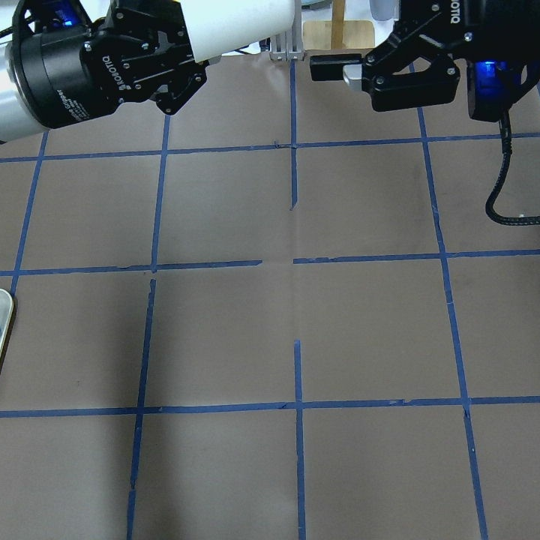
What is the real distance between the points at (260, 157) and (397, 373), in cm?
46.5
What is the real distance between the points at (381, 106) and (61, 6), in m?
0.299
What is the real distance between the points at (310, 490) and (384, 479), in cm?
10.6
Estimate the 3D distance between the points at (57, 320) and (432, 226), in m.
0.649
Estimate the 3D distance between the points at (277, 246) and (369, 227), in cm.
16.2
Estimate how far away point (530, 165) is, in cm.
94.0
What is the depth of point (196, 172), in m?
0.969
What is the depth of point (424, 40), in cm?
36.9
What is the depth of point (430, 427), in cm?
76.6
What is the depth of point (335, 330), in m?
0.830
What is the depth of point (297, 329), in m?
0.834
